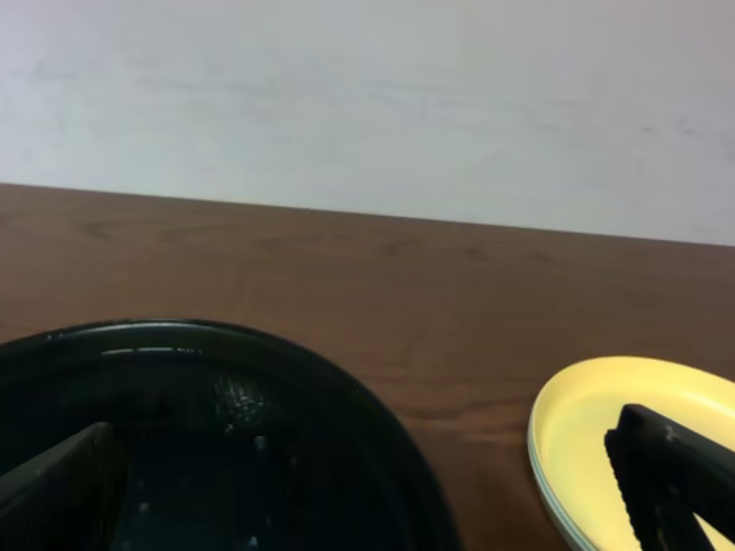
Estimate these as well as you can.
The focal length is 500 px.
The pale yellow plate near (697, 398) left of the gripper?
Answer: No
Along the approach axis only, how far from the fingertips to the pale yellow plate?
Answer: Close to 0.203 m.
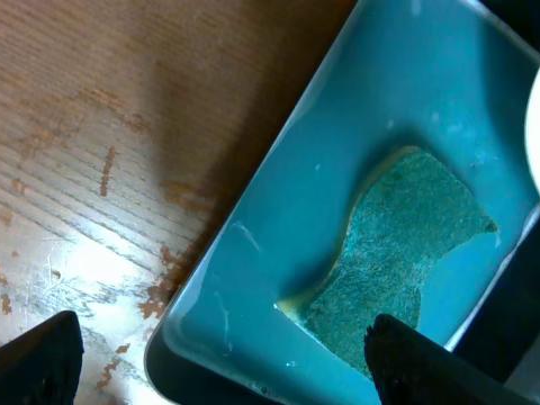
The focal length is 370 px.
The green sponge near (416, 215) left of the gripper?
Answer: No
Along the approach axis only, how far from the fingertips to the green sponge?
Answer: Close to 0.098 m.
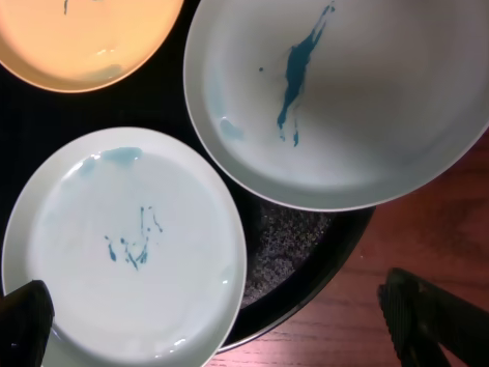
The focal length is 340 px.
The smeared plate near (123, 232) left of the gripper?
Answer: Yes
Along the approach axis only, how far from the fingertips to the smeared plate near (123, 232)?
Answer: Close to 0.139 m.
